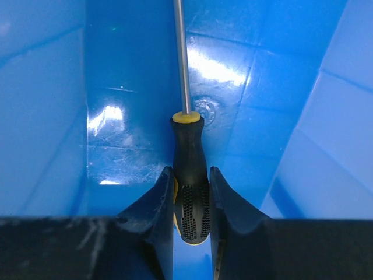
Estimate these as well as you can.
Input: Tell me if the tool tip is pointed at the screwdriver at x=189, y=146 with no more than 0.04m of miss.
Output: Yes
